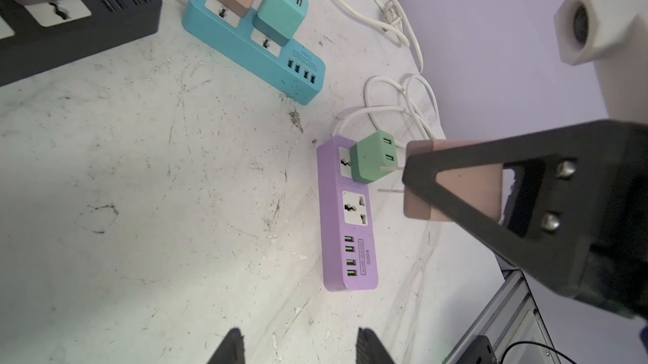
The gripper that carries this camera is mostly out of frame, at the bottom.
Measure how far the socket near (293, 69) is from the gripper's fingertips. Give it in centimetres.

Roughly 28.2 centimetres

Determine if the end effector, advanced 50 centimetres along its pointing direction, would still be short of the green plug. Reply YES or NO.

NO

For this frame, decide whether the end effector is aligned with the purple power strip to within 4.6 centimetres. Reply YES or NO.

NO

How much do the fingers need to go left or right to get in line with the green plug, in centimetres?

Right 7.5 centimetres

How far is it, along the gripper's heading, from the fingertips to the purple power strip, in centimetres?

Roughly 18.9 centimetres

